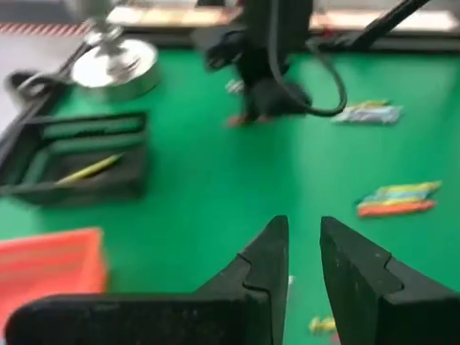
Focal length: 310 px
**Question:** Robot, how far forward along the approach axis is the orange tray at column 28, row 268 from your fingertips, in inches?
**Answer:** 5.9 in

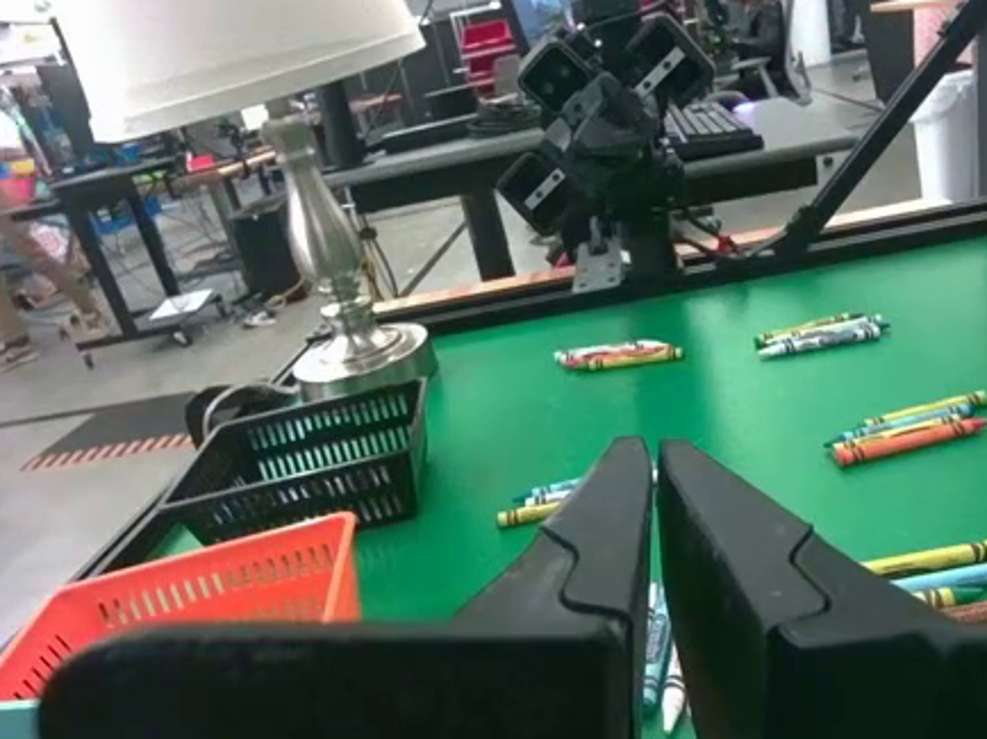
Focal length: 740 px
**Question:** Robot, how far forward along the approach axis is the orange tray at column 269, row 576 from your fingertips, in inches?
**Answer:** 8.4 in

